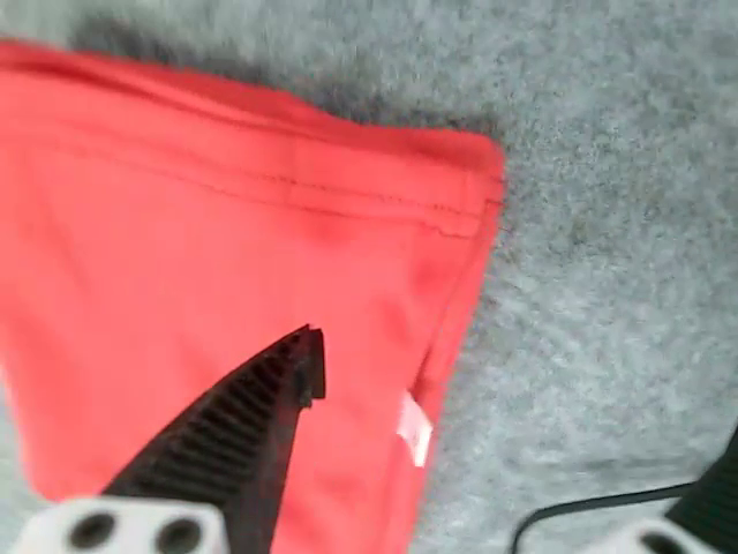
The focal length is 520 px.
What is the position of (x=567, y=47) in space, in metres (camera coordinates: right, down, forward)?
(0.054, -0.058, 0.138)

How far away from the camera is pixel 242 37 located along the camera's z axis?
0.502 ft

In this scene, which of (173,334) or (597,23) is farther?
(173,334)

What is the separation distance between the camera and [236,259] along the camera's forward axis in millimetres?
166

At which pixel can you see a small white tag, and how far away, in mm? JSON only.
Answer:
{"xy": [413, 428], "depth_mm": 190}

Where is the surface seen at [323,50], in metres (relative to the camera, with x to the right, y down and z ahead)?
(-0.011, -0.063, 0.150)

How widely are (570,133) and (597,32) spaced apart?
0.025 metres

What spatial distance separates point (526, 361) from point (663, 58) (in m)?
0.096

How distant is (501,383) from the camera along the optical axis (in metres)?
0.177

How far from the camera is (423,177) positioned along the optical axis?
0.148 meters

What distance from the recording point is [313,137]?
0.149 metres

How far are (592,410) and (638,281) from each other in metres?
0.047

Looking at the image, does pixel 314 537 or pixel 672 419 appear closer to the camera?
pixel 672 419

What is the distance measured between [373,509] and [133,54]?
0.184 meters

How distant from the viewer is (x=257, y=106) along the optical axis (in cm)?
14.9

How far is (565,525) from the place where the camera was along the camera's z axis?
0.193 metres

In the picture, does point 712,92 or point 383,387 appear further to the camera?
point 383,387

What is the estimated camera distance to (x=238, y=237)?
16.3cm
